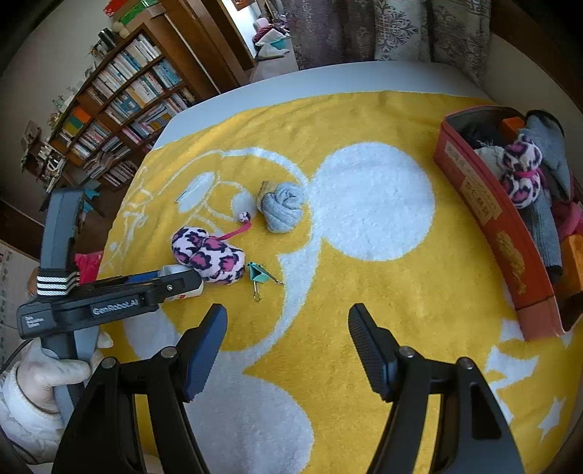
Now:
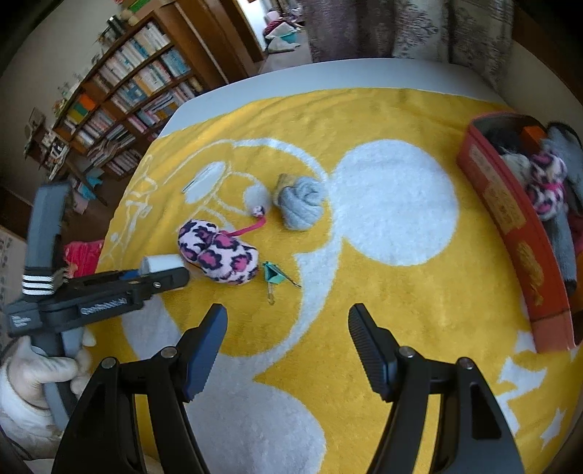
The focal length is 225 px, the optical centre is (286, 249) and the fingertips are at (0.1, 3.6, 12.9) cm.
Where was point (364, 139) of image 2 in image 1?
[344, 143]
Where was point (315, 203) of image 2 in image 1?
[295, 207]
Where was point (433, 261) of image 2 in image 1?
[409, 256]
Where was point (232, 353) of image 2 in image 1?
[224, 348]
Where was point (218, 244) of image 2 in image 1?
[207, 246]
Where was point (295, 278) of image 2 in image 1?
[279, 277]
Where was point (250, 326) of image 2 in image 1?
[239, 322]
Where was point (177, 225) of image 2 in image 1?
[171, 233]
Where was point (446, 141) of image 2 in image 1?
[423, 140]
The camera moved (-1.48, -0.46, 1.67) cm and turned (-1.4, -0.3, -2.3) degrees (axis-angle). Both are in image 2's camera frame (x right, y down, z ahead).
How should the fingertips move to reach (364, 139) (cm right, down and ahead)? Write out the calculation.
Match in image 1: (344, 143)
Lens distortion: too large to triangulate
Depth ≈ 23.6 cm
Right of the camera ≈ 9.4 cm
Down from the camera ≈ -13.2 cm
From the fingertips = (right, down, depth) − fingertips = (9.4, -13.2, 23.6) − (0.1, 3.6, 12.9) = (9.3, -16.8, 10.7) cm
Between the fingers? no
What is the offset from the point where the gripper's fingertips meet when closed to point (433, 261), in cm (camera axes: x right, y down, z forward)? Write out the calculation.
Match in image 1: (409, 256)
Lens distortion: too large to triangulate
Depth ≈ 16.4 cm
Right of the camera ≈ 12.7 cm
Down from the camera ≈ 1.1 cm
From the fingertips = (right, down, depth) − fingertips = (12.7, 1.1, 16.4) − (0.1, 3.6, 12.9) = (12.6, -2.5, 3.5) cm
Between the fingers? no
